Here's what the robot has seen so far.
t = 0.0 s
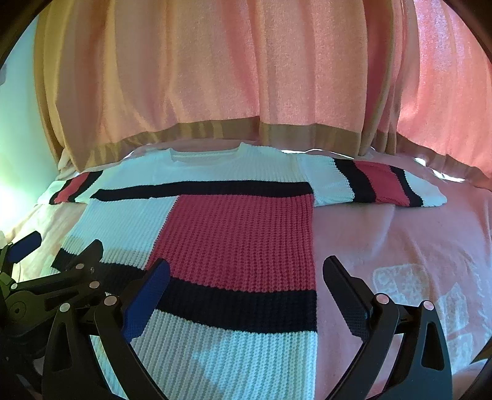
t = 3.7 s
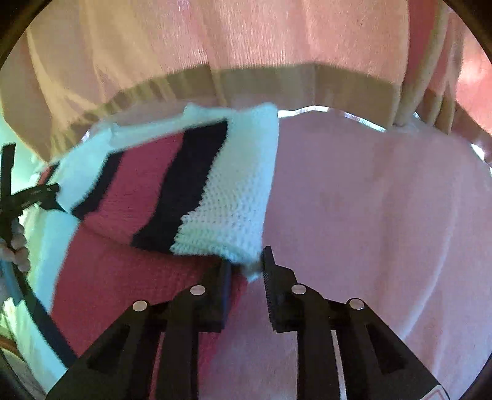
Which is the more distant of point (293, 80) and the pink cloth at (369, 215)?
Point (293, 80)

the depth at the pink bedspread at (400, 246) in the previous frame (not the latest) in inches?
8.4 inches

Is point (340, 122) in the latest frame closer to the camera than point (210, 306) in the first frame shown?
No

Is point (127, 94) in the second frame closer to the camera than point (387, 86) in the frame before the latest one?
Yes

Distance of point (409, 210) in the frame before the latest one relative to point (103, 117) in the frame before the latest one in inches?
30.5 inches

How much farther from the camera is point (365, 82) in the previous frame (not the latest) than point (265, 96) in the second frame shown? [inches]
3.9 inches

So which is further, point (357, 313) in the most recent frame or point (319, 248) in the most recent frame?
Point (319, 248) in the most recent frame

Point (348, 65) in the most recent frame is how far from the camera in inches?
5.6 inches

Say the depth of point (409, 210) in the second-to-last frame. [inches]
10.6 inches

